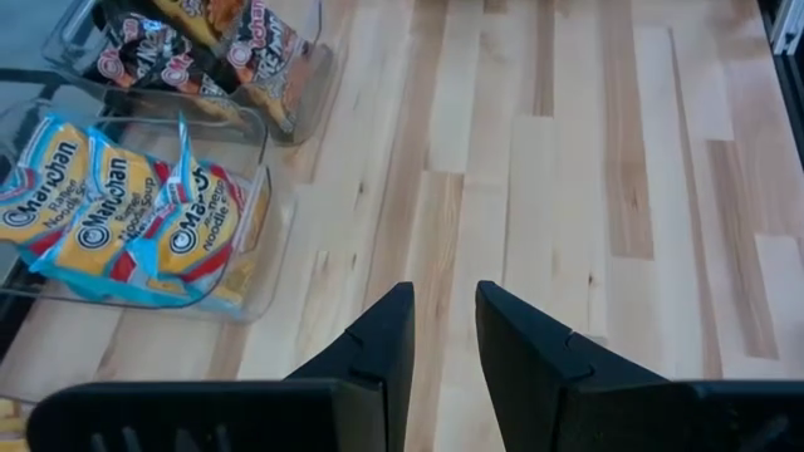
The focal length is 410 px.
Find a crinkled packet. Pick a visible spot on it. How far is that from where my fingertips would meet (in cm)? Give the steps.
Where the fingertips would meet: pixel (443, 301), depth ≈ 11.0 cm
Crinkled packet: pixel (43, 188), depth ≈ 35.7 cm
Forward = object depth − fingertip depth = 35.7 − 11.0 = 24.7 cm
Right of the fingertips ≈ -33.2 cm
Down from the fingertips ≈ -5.6 cm
Total distance = √(forward² + right² + down²) = √(24.7² + (-33.2)² + (-5.6)²) = 41.8 cm
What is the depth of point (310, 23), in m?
0.532
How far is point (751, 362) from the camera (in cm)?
32.0
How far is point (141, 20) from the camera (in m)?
0.441
